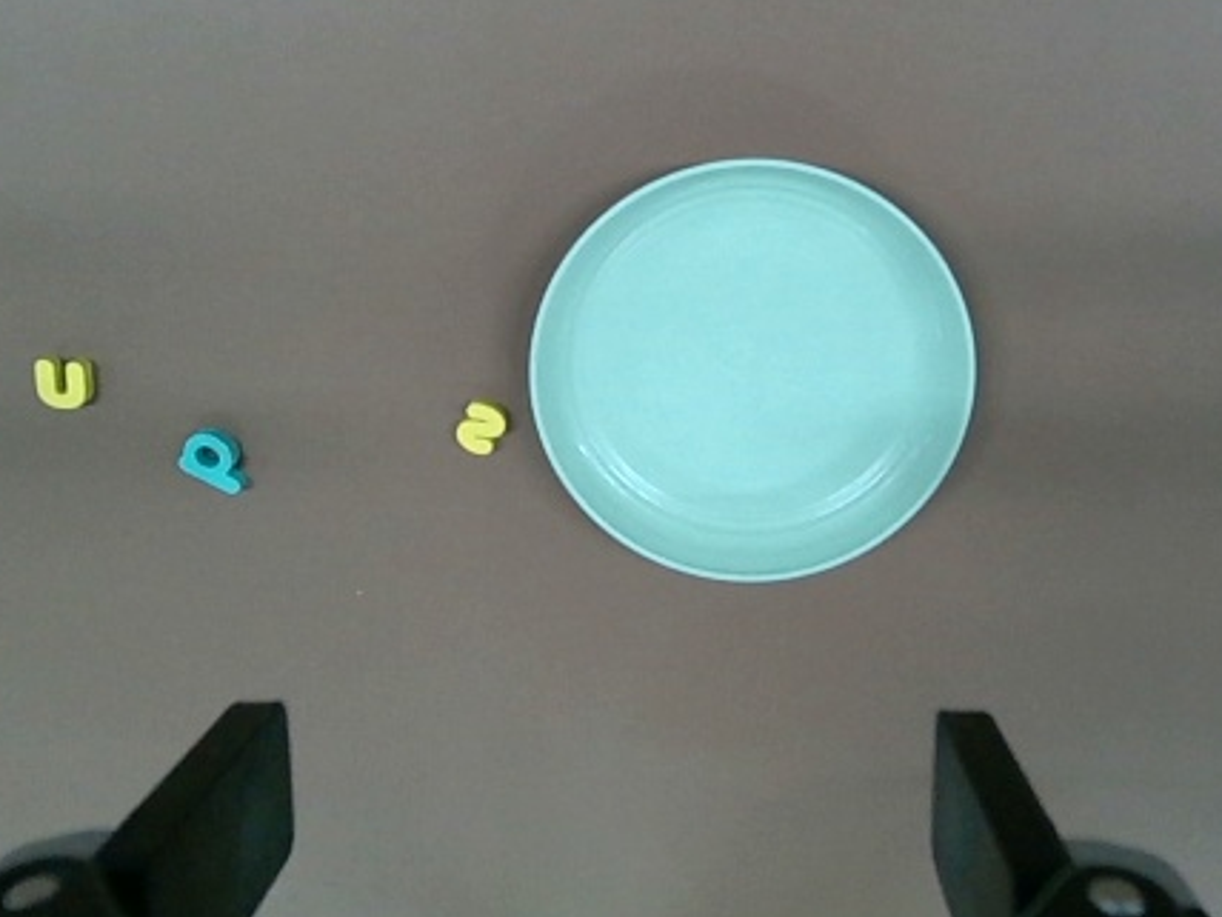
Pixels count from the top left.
**Question:** Could you tell me the width of the blue plate at column 755, row 344?
A: 8 inches
B: 4 inches
C: 2 inches
**Answer:** A

**Question:** Let me know the depth of the blue plate at column 755, row 344.
A: 33 inches
B: 20 inches
**Answer:** B

